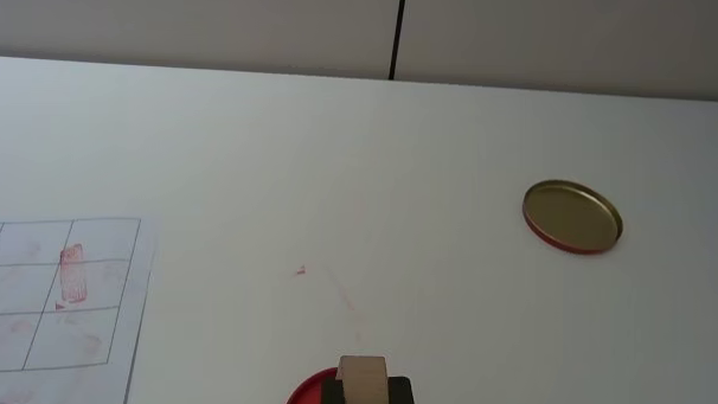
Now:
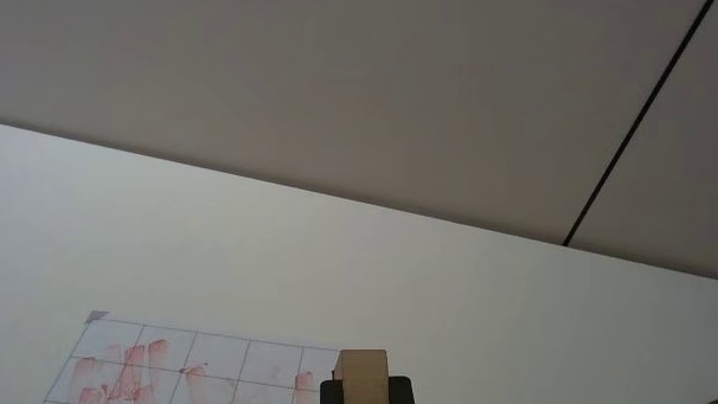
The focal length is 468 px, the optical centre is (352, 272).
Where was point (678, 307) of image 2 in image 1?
[494, 115]
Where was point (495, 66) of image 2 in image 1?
out of view
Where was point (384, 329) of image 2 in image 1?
[172, 186]
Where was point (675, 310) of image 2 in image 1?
[492, 118]
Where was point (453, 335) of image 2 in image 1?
[253, 178]
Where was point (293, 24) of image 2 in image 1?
out of view
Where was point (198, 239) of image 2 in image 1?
out of view
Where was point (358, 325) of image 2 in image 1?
[140, 187]
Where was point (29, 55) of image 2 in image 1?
out of view
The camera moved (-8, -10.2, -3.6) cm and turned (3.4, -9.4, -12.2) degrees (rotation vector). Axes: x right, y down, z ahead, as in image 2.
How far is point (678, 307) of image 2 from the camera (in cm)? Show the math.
Match in image 1: (494, 115)
Lens distortion: small
Without the rotation = (494, 115) rotated by (-3.4, 9.4, 12.2) degrees = (609, 179)
Shift in y = 179 - 307 = -128 px
Pixels from centre = 179 - 272 = -93 px
Depth = (focal length * move down - pixels from centre * move ahead) / shift = (468 * (-10.2) - (-93) * (-3.6)) / (-128) = (-4773.6 - 334.8) / (-128) = -5108.4 / (-128) = 39.9 cm
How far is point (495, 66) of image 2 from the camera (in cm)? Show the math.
Match in image 1: out of view, so can't triangulate
Depth ≈ 34.2 cm
